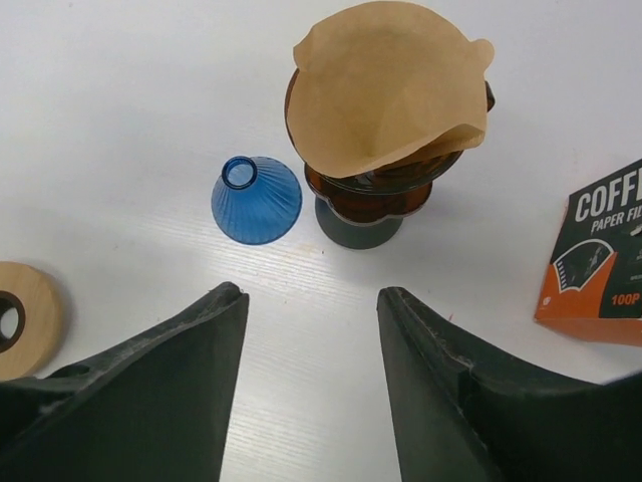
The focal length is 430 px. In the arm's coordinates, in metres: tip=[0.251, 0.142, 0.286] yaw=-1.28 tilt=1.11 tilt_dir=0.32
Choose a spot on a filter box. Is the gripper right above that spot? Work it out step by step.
Filter box: pixel (609, 251)
Spot straight below the gripper: (335, 324)
Offset right in the picture ≈ 0.217 m
Offset up in the picture ≈ 0.052 m
Picture right, in the arm's axes = (cos(yaw), sin(yaw)) = (cos(-1.28), sin(-1.28)) = (0.287, -0.958)
Picture up, in the arm's axes = (-sin(yaw), cos(yaw)) = (0.958, 0.287)
Move = offset right * picture right + offset up * picture up = 0.217 * (0.287, -0.958) + 0.052 * (0.958, 0.287) = (0.112, -0.193) m
Target = tip + move = (0.251, 0.142) + (0.112, -0.193) = (0.363, -0.051) m
Length of the move = sqrt(0.112^2 + (-0.193)^2) = 0.223 m
Lined up (within 0.02 m)? 0.223 >= 0.02, so no
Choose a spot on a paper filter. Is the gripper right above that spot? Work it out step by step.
Paper filter: pixel (382, 85)
Spot straight below the gripper: (335, 324)
Offset right in the picture ≈ 0.036 m
Offset up in the picture ≈ 0.139 m
Picture right, in the arm's axes = (cos(yaw), sin(yaw)) = (cos(-1.28), sin(-1.28)) = (0.287, -0.958)
Picture up, in the arm's axes = (-sin(yaw), cos(yaw)) = (0.958, 0.287)
Move = offset right * picture right + offset up * picture up = 0.036 * (0.287, -0.958) + 0.139 * (0.958, 0.287) = (0.143, 0.005) m
Target = tip + move = (0.251, 0.142) + (0.143, 0.005) = (0.394, 0.147) m
Length of the move = sqrt(0.143^2 + 0.005^2) = 0.143 m
Lined up (within 0.02 m)? 0.143 >= 0.02, so no
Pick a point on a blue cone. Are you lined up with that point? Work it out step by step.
Blue cone: pixel (256, 200)
Spot straight below the gripper: (335, 324)
Offset right in the picture ≈ -0.069 m
Offset up in the picture ≈ 0.108 m
Picture right, in the arm's axes = (cos(yaw), sin(yaw)) = (cos(-1.28), sin(-1.28)) = (0.287, -0.958)
Picture up, in the arm's axes = (-sin(yaw), cos(yaw)) = (0.958, 0.287)
Move = offset right * picture right + offset up * picture up = -0.069 * (0.287, -0.958) + 0.108 * (0.958, 0.287) = (0.084, 0.097) m
Target = tip + move = (0.251, 0.142) + (0.084, 0.097) = (0.335, 0.239) m
Length of the move = sqrt(0.084^2 + 0.097^2) = 0.128 m
Lined up (within 0.02 m)? 0.128 >= 0.02, so no
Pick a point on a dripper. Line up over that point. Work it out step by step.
Dripper: pixel (363, 192)
Spot straight below the gripper: (335, 324)
Offset right in the picture ≈ 0.022 m
Offset up in the picture ≈ 0.059 m
Picture right, in the arm's axes = (cos(yaw), sin(yaw)) = (cos(-1.28), sin(-1.28)) = (0.287, -0.958)
Picture up, in the arm's axes = (-sin(yaw), cos(yaw)) = (0.958, 0.287)
Move = offset right * picture right + offset up * picture up = 0.022 * (0.287, -0.958) + 0.059 * (0.958, 0.287) = (0.063, -0.004) m
Target = tip + move = (0.251, 0.142) + (0.063, -0.004) = (0.314, 0.138) m
Length of the move = sqrt(0.063^2 + (-0.004)^2) = 0.063 m
Lined up before the move (within 0.02 m)? 0.063 >= 0.02, so no
